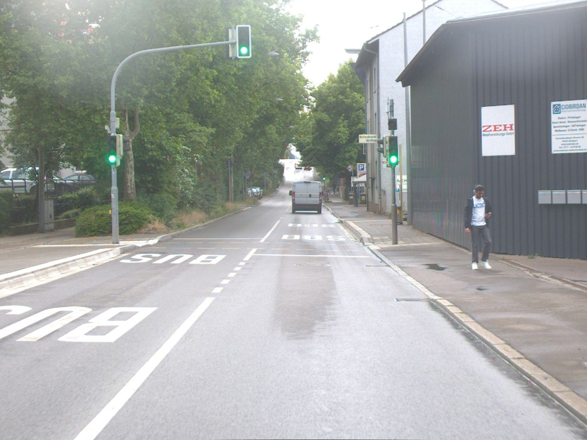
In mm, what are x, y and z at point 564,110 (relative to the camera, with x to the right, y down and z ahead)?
(6343, -2540, 29317)

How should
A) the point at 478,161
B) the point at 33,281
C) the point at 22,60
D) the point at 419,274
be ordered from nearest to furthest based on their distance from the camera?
the point at 33,281, the point at 419,274, the point at 478,161, the point at 22,60

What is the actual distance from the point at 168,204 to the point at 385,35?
92.5 feet

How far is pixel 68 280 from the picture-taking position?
21939 mm

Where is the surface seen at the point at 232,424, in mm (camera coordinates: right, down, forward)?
(-414, 1376, 8518)

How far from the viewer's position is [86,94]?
4357 centimetres

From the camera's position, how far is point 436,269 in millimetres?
25662

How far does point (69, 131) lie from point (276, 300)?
2996 cm

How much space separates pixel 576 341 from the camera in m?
12.5

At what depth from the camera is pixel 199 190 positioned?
55.2 m

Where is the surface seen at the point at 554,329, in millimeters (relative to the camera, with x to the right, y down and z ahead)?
(2851, 1186, 13707)

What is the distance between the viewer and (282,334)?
14.1 metres

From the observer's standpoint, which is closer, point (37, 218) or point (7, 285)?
point (7, 285)

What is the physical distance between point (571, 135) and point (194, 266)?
955cm

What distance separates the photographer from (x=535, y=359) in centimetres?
1157

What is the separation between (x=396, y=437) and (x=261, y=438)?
86cm

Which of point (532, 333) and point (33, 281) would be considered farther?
point (33, 281)

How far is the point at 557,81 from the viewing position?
1162 inches

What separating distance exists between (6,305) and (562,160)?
54.2 feet

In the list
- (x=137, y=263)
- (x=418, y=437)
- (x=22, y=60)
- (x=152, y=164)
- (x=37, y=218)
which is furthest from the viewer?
(x=37, y=218)

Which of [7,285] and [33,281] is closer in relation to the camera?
[7,285]

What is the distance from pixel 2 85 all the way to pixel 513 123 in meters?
22.6

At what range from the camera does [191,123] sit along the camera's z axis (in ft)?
194
